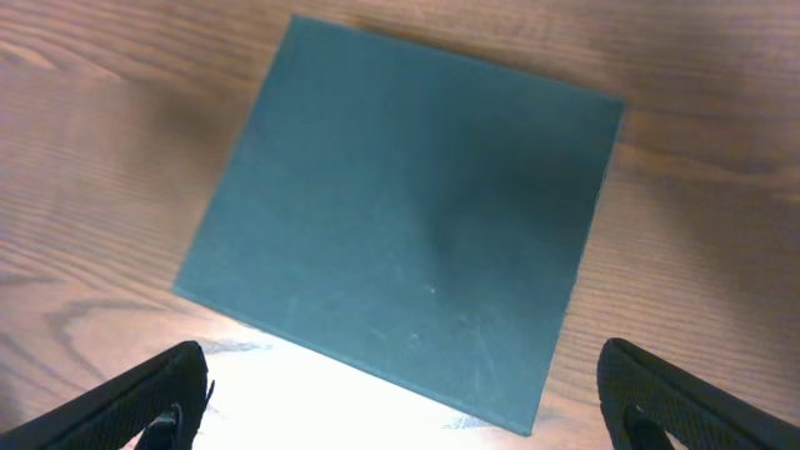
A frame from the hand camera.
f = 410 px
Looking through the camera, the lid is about 22.0 cm away.
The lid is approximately 19.8 cm in width.
